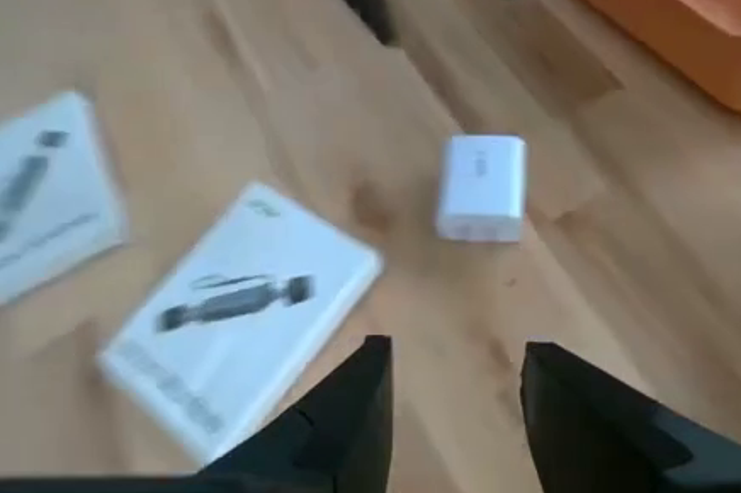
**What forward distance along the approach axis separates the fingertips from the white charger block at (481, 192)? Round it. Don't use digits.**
fifteen centimetres

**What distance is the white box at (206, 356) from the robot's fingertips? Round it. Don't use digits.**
eighteen centimetres

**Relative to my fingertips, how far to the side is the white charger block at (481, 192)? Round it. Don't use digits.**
two centimetres right

